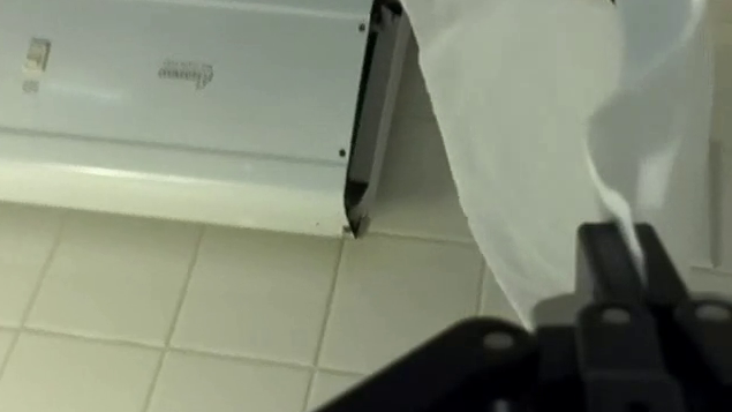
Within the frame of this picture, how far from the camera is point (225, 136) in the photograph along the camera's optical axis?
1.930 ft

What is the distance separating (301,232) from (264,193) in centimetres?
5.0

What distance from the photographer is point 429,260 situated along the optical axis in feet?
2.11

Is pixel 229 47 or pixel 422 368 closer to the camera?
pixel 422 368

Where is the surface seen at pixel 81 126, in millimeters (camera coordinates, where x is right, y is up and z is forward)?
(-193, 55, 608)

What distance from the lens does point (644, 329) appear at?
0.12m

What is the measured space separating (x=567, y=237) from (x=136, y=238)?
0.54 metres

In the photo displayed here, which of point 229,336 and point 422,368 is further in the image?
point 229,336

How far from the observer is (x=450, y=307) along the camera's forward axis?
2.050 feet

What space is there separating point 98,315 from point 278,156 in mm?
193

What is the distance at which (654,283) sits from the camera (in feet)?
0.45

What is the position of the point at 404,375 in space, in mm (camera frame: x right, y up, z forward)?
(5, -22, 113)

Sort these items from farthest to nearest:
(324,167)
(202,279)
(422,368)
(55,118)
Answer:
(202,279) → (55,118) → (324,167) → (422,368)

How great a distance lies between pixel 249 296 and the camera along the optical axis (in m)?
0.65

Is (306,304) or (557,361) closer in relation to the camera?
(557,361)

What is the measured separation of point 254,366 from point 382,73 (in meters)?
0.23

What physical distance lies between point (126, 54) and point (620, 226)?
51.3cm

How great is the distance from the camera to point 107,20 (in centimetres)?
61.7

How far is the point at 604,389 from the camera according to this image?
100 millimetres

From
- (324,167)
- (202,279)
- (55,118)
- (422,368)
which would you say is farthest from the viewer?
(202,279)

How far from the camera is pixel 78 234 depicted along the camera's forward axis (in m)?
0.69

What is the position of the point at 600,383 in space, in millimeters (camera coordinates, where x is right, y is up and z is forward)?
(28, -22, 101)
